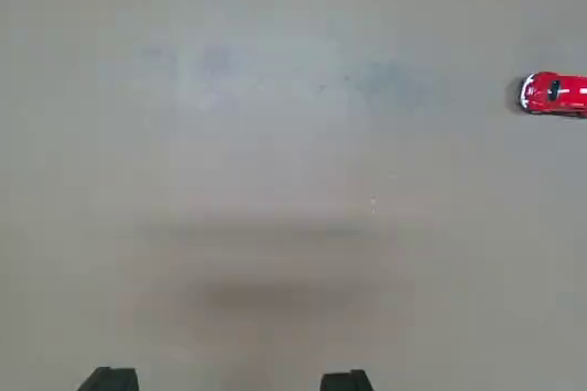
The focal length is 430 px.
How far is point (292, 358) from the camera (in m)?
0.613
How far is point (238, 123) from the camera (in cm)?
53.1
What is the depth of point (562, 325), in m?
0.603
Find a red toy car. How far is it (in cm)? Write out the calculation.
Pixel: (549, 93)
Edge pixels: (563, 114), (566, 76)
Apparent size = √((566 - 563)² + (114 - 76)²) = 38 px
Real size ≈ 4.3 cm
Depth = focal length × real size / apparent size = 430 × 4.3 / 38 = 48.7 cm
